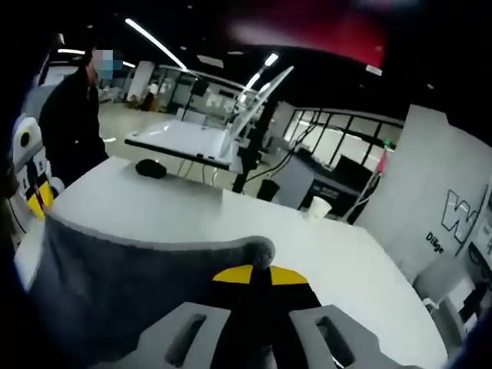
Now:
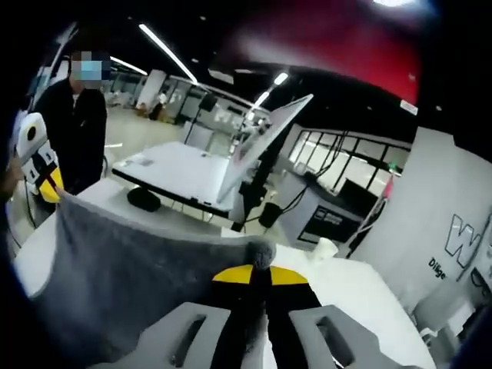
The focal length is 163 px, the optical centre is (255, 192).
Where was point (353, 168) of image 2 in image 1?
[347, 145]
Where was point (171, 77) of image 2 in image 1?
[159, 66]
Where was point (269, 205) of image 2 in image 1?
[266, 182]
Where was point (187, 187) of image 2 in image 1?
[193, 147]
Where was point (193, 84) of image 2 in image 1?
[183, 72]
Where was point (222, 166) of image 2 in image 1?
[220, 135]
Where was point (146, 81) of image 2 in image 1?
[134, 73]
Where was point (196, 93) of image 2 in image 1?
[186, 80]
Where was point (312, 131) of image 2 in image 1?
[305, 110]
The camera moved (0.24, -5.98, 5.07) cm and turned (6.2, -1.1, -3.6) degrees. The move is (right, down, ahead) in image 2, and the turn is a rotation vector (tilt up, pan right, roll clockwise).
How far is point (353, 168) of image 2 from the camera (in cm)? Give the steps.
In image 1: (347, 145)
Lens distortion: too large to triangulate
Depth ≈ 344.5 cm
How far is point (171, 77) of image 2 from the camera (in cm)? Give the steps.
In image 1: (159, 66)
Lens distortion: too large to triangulate
Depth ≈ 411.6 cm
